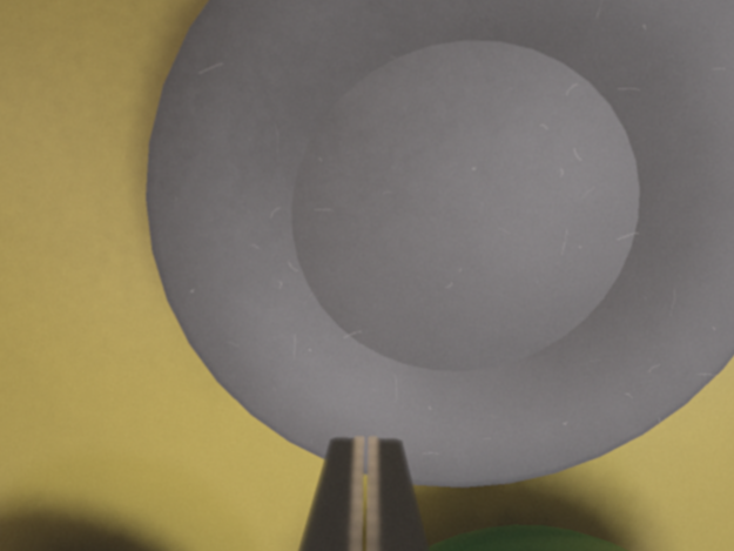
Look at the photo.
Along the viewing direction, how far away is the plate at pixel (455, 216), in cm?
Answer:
18.9 cm
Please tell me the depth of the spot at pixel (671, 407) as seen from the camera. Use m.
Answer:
0.200 m
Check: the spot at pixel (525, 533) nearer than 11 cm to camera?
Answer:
No
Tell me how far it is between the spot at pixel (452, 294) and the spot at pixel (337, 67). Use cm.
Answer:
8.5 cm
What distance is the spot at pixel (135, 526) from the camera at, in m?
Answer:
0.255 m
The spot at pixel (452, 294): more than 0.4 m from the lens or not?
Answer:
No
